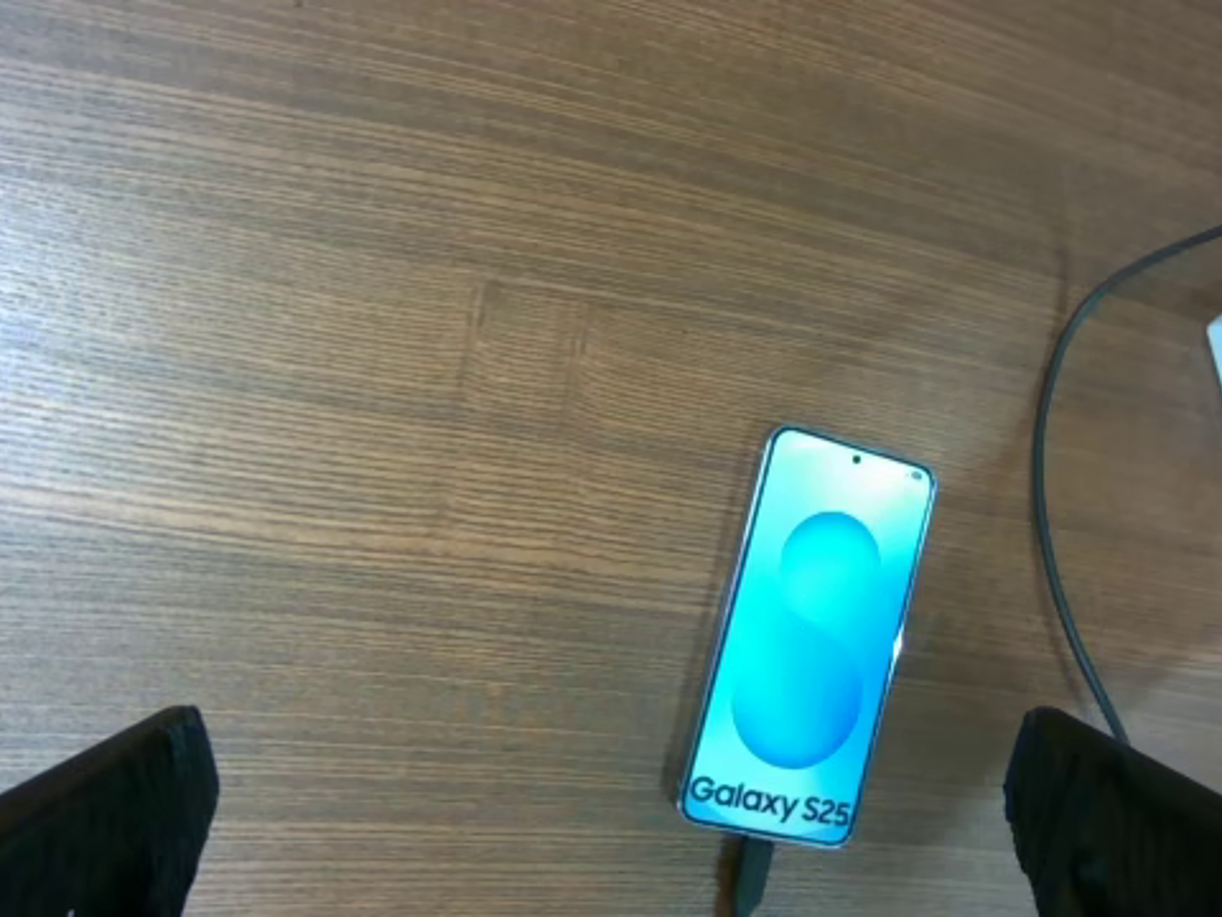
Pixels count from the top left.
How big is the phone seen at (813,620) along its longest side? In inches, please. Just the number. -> 5.7
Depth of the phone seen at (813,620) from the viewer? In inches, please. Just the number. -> 11.9
